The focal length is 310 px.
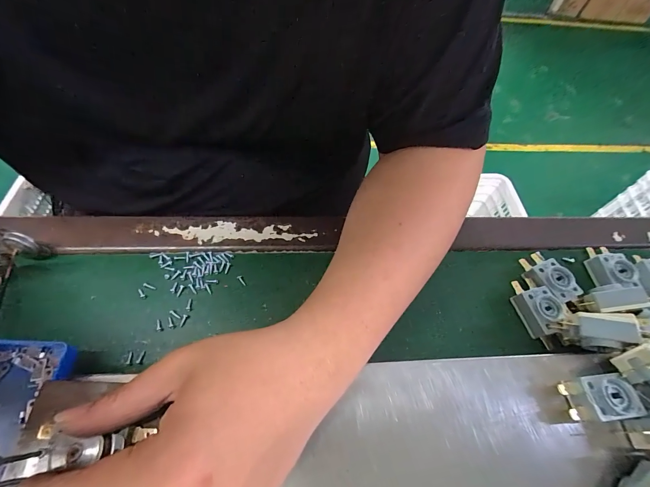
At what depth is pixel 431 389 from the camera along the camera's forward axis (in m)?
0.21

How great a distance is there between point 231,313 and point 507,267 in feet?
0.83

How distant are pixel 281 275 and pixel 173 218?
0.12 m

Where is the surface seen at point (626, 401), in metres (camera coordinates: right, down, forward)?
(0.193, 0.101, 0.197)

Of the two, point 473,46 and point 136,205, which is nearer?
point 473,46

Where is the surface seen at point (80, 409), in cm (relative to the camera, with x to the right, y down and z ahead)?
(-12.2, 8.3, 15.4)

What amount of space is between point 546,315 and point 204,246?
0.962ft

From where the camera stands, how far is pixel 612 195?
4.320ft

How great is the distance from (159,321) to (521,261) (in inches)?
12.62

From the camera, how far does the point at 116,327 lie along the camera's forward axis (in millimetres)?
236

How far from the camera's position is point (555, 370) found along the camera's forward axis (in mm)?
224

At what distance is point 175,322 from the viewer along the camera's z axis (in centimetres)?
24.1

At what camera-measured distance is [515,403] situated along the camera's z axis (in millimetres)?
210

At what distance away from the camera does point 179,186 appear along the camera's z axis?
11.20 inches

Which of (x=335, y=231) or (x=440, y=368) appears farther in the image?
(x=335, y=231)

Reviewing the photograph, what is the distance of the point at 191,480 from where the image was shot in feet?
0.38

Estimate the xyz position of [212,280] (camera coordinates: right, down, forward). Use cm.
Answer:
(-9.5, 3.2, 26.1)

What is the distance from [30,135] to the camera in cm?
23.7

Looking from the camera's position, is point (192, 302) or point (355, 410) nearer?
point (355, 410)

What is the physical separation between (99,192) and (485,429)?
1.147 feet

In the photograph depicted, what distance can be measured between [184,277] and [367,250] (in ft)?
0.51

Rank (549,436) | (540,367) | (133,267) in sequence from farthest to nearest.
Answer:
1. (133,267)
2. (540,367)
3. (549,436)

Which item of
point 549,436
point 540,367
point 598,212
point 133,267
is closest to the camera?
point 549,436
